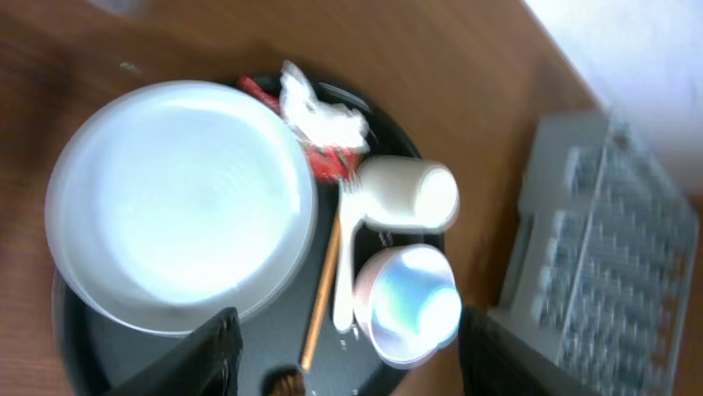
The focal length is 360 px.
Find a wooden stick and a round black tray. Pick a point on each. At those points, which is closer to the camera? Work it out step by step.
Wooden stick: at (333, 248), depth ~ 35.9 cm
Round black tray: at (108, 351), depth ~ 25.4 cm
Compare the depths: 25.4 < 35.9
Answer: round black tray
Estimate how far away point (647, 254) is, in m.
0.63
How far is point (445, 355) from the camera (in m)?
0.47
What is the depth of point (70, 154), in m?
0.24
